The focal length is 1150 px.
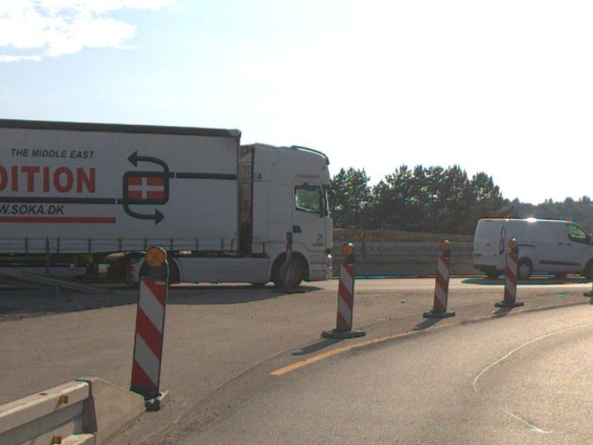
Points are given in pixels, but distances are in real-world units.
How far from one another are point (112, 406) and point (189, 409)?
183 centimetres

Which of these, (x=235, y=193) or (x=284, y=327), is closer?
(x=284, y=327)

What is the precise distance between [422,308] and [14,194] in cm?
1045

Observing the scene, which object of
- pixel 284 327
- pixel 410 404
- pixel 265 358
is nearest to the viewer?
pixel 410 404

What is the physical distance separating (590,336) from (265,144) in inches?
524

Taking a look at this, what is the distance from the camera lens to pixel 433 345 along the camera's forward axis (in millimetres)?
17939

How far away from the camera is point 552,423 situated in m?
11.0

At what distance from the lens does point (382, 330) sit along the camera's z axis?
66.4 feet

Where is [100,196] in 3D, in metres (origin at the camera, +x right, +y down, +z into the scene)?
(-4.95, -0.62, 29.15)

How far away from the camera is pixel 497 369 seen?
15189 mm

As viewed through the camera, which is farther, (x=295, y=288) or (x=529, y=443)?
(x=295, y=288)

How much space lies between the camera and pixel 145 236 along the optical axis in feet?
97.3

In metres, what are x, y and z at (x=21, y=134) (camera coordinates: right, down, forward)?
(-6.74, -2.05, 28.37)

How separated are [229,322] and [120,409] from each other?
11316 millimetres

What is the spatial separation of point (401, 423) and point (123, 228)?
64.3ft

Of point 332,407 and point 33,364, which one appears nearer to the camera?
point 332,407

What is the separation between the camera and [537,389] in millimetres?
13434

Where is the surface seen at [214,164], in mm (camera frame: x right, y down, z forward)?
(-2162, -1470, 30471)

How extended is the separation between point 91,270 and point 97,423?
827 inches

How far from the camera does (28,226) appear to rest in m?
28.4

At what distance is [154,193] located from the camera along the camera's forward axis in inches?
1171

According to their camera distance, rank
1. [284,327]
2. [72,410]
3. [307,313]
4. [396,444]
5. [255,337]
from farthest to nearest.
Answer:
[307,313] > [284,327] > [255,337] > [396,444] > [72,410]

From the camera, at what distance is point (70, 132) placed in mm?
28832
